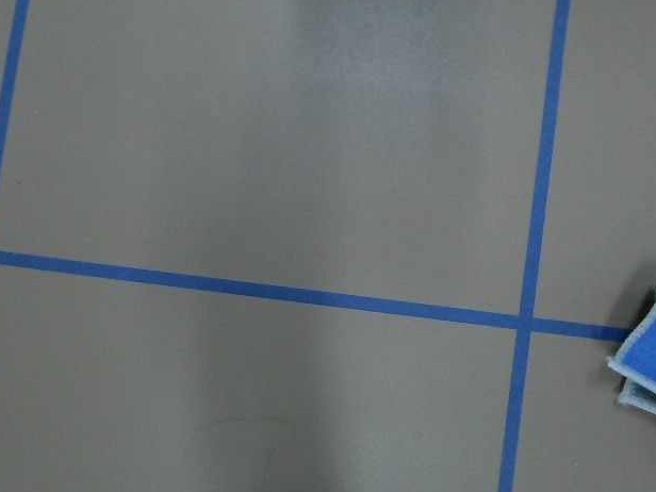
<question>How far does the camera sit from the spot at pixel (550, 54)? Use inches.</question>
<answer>Approx. 13.9 in.</answer>
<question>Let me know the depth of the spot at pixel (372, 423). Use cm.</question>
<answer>Approx. 35.2 cm.</answer>
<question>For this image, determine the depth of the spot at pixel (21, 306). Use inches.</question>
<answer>Approx. 14.3 in.</answer>
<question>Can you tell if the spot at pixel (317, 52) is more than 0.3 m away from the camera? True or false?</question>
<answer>True.</answer>
